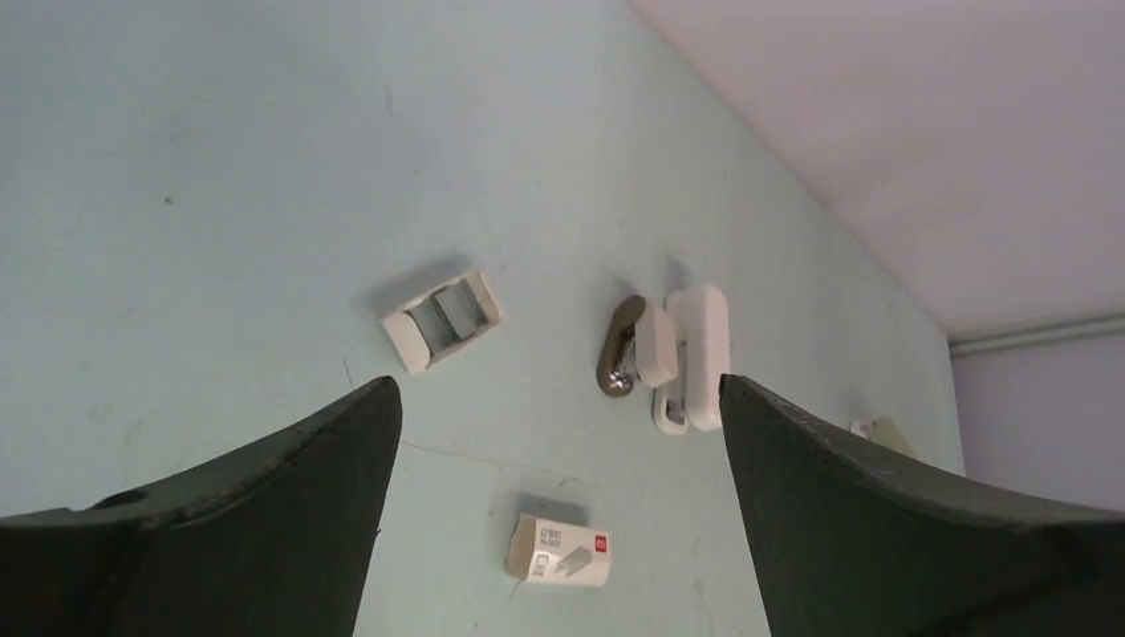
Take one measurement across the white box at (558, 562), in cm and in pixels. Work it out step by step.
Real size ≈ 2.8 cm
Endpoints: (554, 583), (566, 525)
Apparent size = sqrt((566 - 554)^2 + (583 - 525)^2) = 59 px
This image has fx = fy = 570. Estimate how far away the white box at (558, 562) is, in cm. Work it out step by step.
Depth = focal length * real size / apparent size = 570 * 2.8 / 59 = 27.1 cm
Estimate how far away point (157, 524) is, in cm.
6.0
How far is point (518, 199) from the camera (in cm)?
34.5
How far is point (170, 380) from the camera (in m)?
0.210
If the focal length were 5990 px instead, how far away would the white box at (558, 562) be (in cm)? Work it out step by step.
Depth = focal length * real size / apparent size = 5990 * 2.8 / 59 = 284.3 cm
